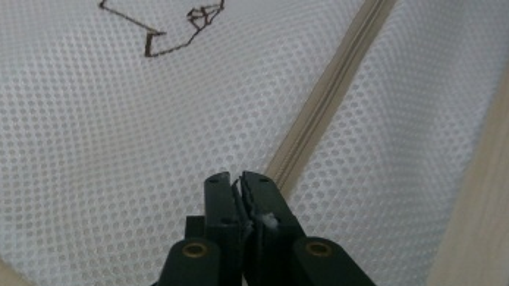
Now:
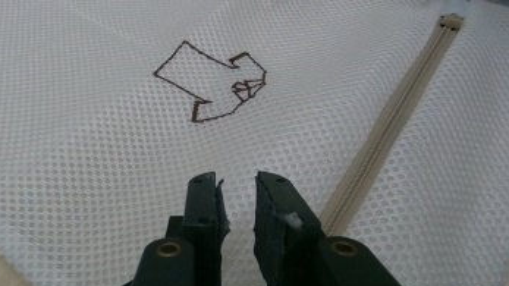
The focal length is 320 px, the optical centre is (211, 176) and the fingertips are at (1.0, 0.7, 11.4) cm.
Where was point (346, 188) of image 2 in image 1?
[303, 125]
